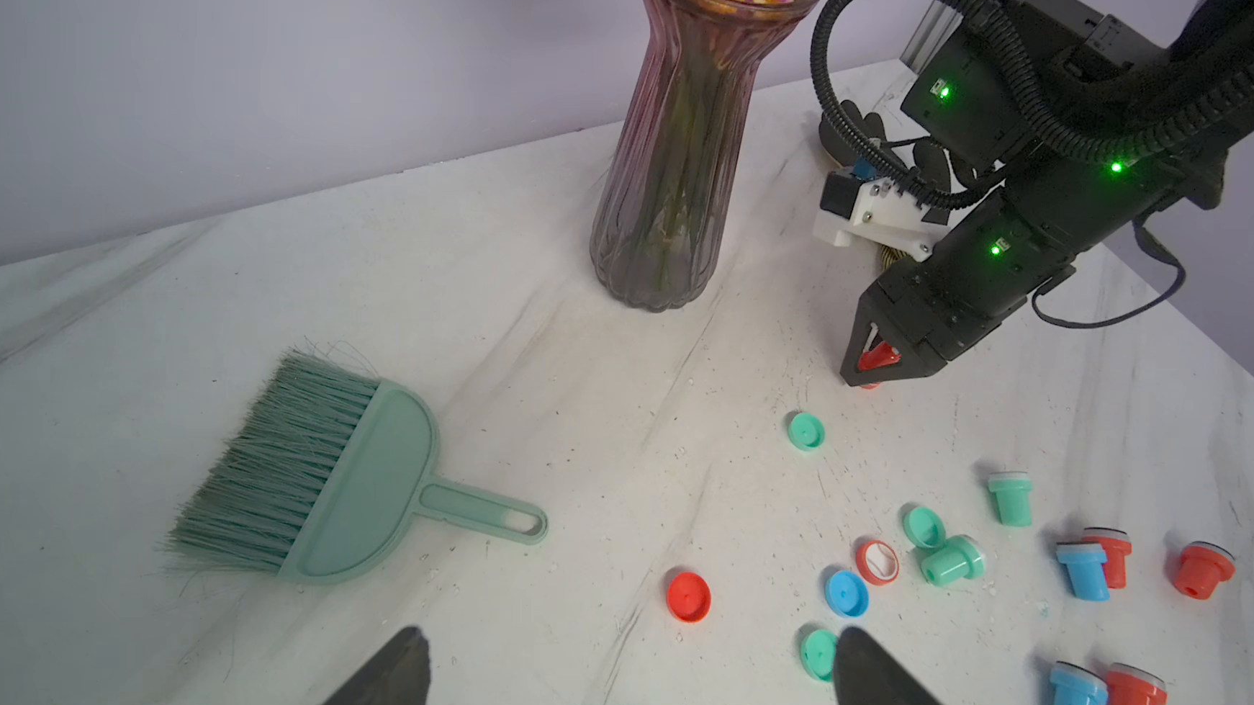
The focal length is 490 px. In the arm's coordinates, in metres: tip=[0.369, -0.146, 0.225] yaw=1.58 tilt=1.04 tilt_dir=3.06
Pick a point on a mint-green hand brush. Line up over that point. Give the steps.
Mint-green hand brush: at (320, 483)
Going straight down, the gripper lands at: (585, 688)
Error right in the picture: about -0.161 m
Error up in the picture: about 0.097 m
Picture right, in the arm's axes = (cos(yaw), sin(yaw)) = (cos(1.58), sin(1.58)) = (-0.009, 1.000)
Picture up, in the arm's axes = (-sin(yaw), cos(yaw)) = (-1.000, -0.009)
Move = error right * picture right + error up * picture up = -0.161 * (-0.009, 1.000) + 0.097 * (-1.000, -0.009) = (-0.096, -0.162) m
New position = tip + move = (0.369, -0.146) + (-0.096, -0.162) = (0.273, -0.308) m
Distance to move = sqrt((-0.096)^2 + (-0.162)^2) = 0.188 m
Lined up before the move (within 0.02 m)? 0.188 >= 0.02, so no
